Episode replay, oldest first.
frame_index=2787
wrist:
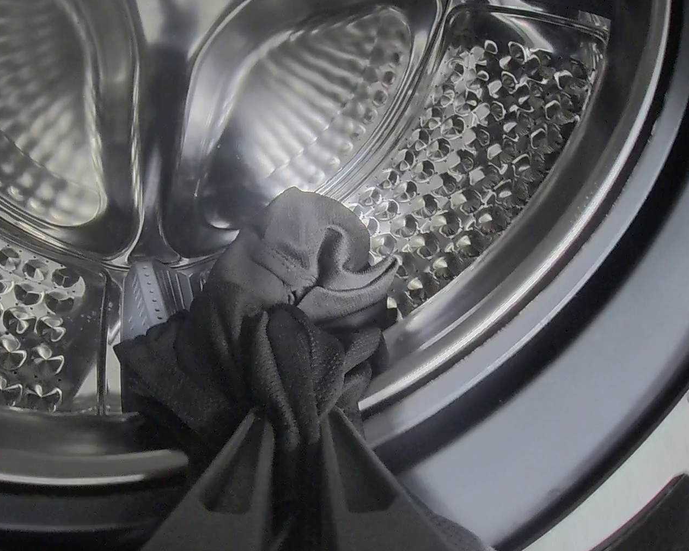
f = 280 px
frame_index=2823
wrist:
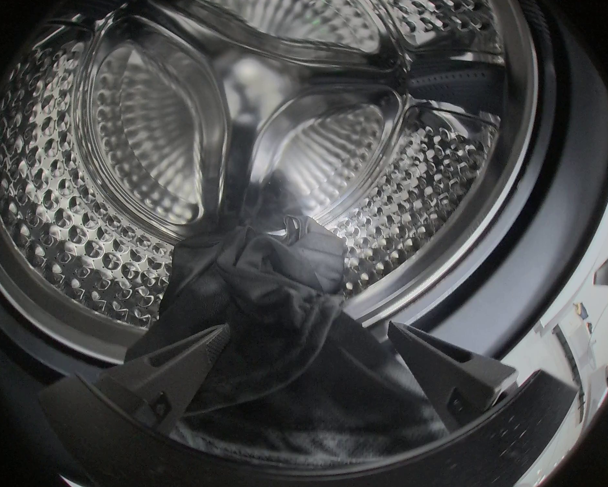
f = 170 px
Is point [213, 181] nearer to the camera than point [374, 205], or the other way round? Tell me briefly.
Point [213, 181] is the nearer one.

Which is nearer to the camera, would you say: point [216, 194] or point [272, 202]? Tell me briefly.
That's point [216, 194].

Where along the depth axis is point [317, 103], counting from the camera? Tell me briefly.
The depth is 0.18 meters.

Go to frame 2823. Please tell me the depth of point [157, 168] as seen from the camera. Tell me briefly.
Estimated at 0.18 meters.

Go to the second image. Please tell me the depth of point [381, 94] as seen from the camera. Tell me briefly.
I'd say 0.20 meters.

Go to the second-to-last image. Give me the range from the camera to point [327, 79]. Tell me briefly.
It's 0.23 meters away.

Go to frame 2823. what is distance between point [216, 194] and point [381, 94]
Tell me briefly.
I get 0.30 meters.

